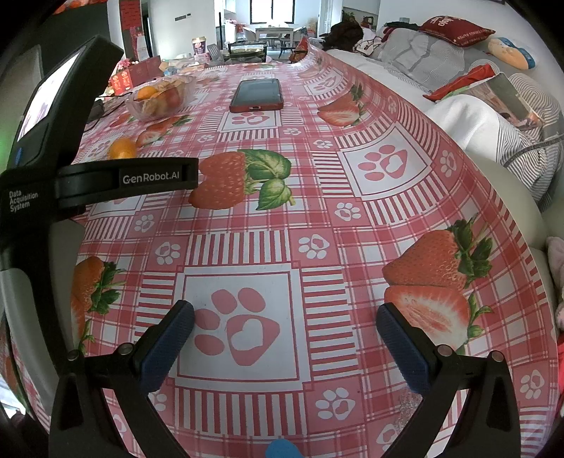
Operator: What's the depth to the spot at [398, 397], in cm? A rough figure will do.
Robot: about 8 centimetres
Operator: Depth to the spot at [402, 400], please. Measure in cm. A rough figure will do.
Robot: about 8 centimetres
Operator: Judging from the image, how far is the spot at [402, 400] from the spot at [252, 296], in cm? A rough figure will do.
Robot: about 10 centimetres
